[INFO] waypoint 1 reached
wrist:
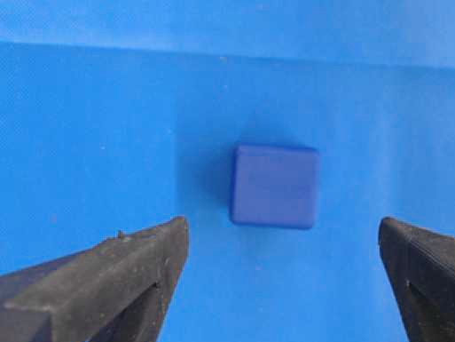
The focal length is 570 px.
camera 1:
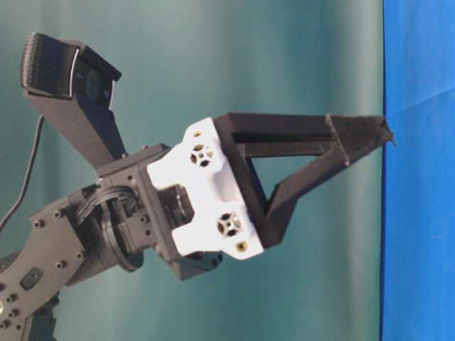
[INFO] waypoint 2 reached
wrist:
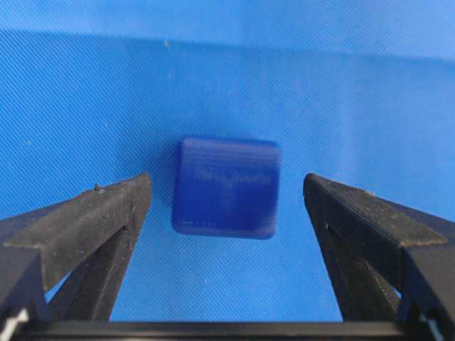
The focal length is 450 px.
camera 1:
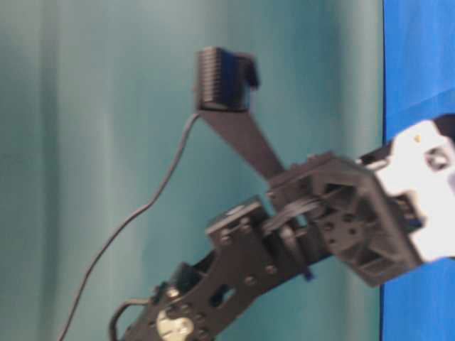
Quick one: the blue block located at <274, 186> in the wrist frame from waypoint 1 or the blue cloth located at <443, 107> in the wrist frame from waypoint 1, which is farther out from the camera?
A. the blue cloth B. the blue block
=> A
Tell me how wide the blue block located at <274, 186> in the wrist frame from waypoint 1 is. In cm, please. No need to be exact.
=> 4 cm
